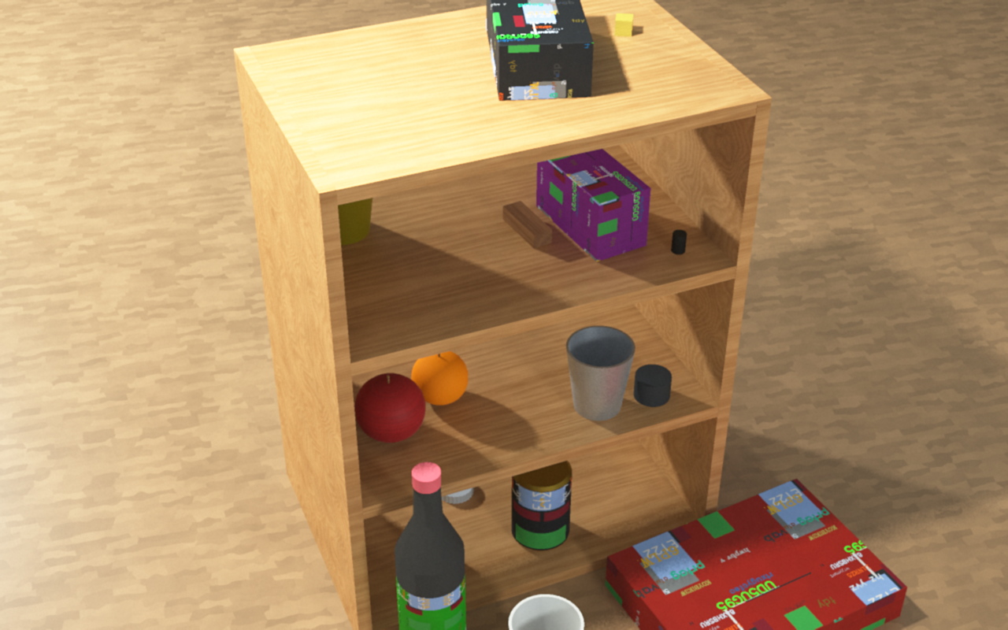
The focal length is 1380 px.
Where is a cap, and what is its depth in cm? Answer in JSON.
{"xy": [652, 385], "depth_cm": 162.1}
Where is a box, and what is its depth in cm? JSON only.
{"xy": [757, 571], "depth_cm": 165.0}
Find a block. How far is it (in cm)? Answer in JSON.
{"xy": [527, 224], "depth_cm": 154.9}
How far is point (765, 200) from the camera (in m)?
2.418
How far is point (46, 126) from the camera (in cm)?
262.1
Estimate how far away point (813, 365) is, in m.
2.049
